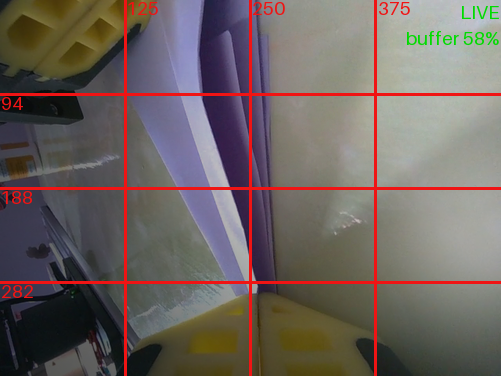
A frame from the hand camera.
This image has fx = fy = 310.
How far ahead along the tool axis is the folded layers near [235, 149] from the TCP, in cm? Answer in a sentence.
That'd be 1.4 cm.
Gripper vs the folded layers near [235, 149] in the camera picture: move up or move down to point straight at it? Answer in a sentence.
The gripper should go up.
